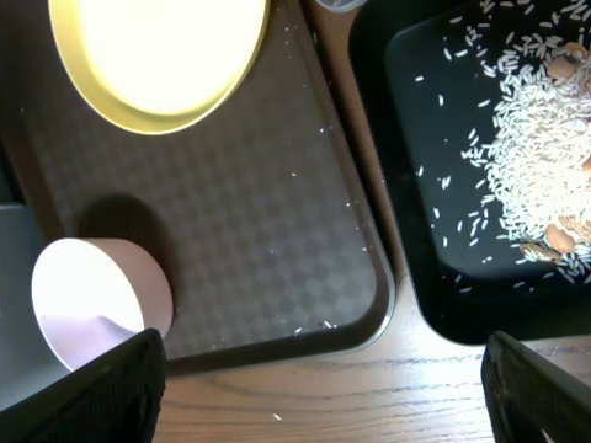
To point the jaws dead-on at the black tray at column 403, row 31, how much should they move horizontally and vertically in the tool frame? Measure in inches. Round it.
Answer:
Right by 2 inches; up by 3 inches
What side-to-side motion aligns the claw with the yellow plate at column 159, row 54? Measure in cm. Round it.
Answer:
Left by 12 centimeters
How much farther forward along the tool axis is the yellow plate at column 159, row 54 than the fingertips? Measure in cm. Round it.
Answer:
24 centimeters
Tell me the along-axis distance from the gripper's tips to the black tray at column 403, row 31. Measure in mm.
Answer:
181 millimeters
